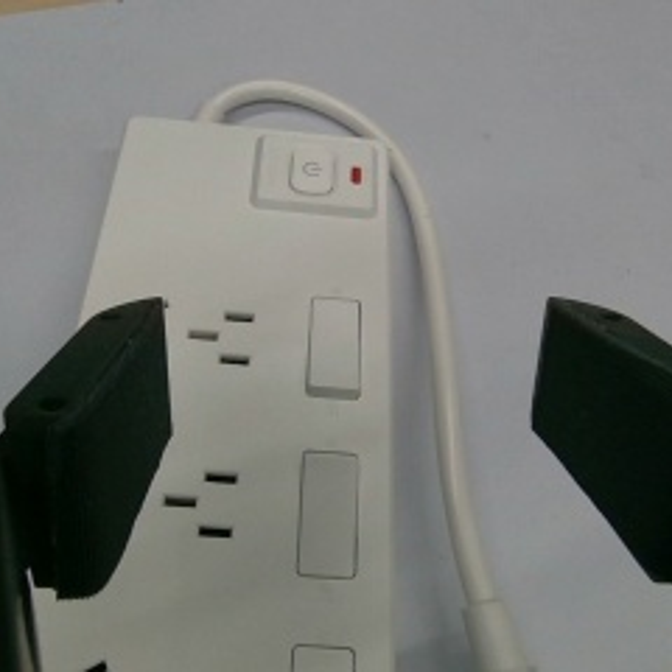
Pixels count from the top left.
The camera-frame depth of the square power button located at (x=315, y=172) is 188 mm.
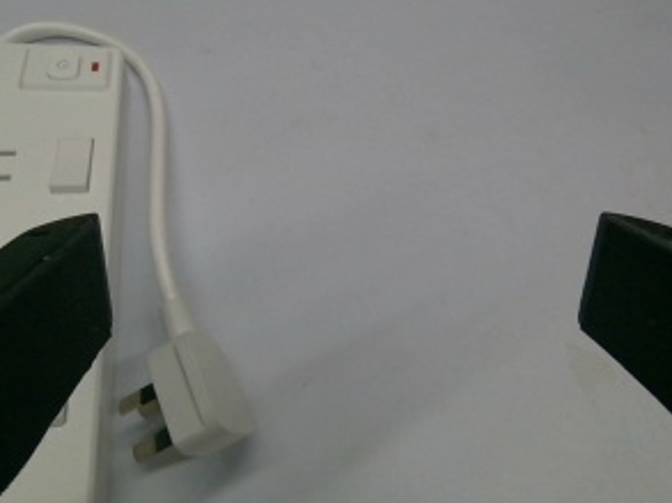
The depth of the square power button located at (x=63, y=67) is 228 mm.
